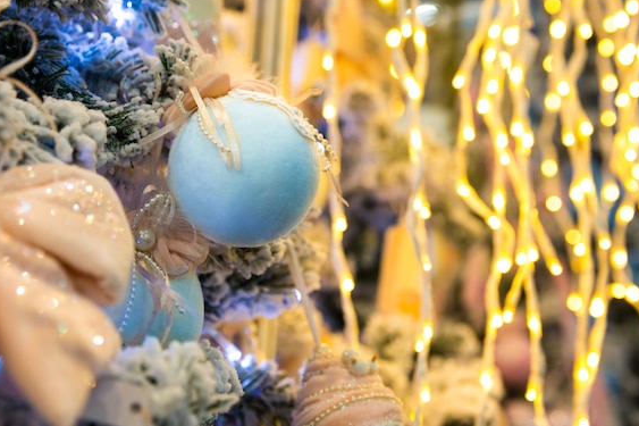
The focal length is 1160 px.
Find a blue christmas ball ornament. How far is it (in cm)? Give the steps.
Pixel: (245, 168)
Endpoints: (202, 233), (288, 106)
Size in pixels = sqrt((288 - 202)^2 + (233 - 106)^2) = 153 px
Physical size: about 8.0 cm
Distance from the camera = focal length * physical size / size in pixels = 1160 * 8.0 / 153 = 60.7 cm
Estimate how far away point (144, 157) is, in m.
0.640
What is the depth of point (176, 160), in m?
0.613
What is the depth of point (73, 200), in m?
0.549
